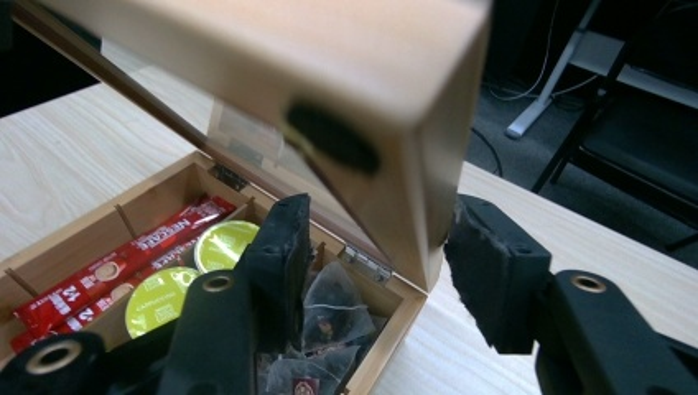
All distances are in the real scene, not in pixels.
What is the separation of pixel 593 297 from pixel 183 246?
0.269 metres

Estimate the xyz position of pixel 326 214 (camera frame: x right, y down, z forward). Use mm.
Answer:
(-16, 13, 265)

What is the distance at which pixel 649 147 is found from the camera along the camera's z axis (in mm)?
906

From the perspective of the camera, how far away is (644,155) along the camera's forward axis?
0.879 metres

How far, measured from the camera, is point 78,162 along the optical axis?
15.48 inches

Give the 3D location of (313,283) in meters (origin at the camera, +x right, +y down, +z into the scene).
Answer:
(-0.023, 0.057, 0.234)

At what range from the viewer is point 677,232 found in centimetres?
129.6

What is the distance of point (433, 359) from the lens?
281 mm

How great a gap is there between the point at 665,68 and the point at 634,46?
0.251ft

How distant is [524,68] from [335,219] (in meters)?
1.968

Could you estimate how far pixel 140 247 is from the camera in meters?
0.259

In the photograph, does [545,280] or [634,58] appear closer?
[545,280]

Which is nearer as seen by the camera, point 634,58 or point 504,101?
point 634,58

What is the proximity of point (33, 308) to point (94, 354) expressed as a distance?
0.804 ft

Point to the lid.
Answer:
(346, 107)

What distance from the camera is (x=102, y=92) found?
1.590 feet

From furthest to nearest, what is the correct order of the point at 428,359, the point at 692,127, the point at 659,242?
the point at 659,242, the point at 692,127, the point at 428,359

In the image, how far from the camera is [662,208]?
851mm
